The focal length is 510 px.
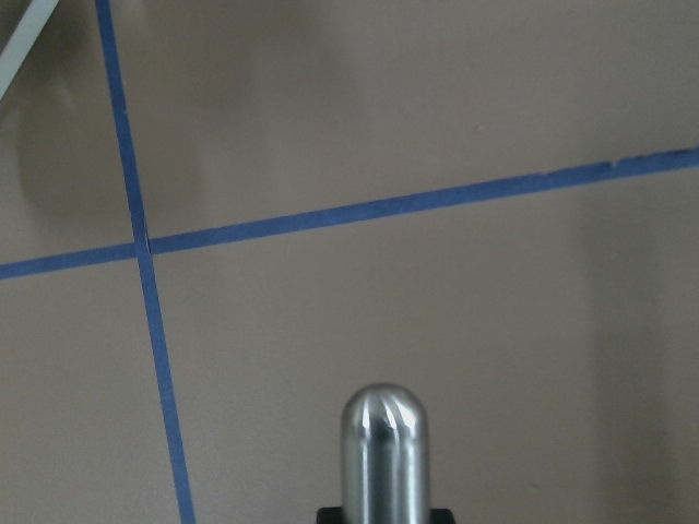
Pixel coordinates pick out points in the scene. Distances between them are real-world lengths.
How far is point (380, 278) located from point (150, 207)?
0.147 meters

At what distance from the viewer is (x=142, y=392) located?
12.44 inches

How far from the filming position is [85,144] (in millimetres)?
315

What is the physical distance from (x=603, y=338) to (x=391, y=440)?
0.160 m

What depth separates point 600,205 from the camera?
25.4 centimetres

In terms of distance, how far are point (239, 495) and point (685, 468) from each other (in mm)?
241

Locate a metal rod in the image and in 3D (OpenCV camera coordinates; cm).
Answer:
(382, 453), at (0.9, 5.3, 14.4)

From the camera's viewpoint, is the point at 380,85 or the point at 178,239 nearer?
the point at 380,85

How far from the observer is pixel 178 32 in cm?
29.7

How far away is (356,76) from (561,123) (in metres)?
0.110

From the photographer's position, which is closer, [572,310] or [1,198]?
[572,310]

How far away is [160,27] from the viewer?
299 millimetres

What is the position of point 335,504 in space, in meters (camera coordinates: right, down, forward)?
(-0.008, 0.136, 0.289)

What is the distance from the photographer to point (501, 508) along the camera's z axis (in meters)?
0.272

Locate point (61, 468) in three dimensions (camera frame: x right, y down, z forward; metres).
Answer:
(-0.190, 0.134, 0.333)

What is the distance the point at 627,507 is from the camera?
0.258 metres

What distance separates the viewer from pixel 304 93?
0.929 ft

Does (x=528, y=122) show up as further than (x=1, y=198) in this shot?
No
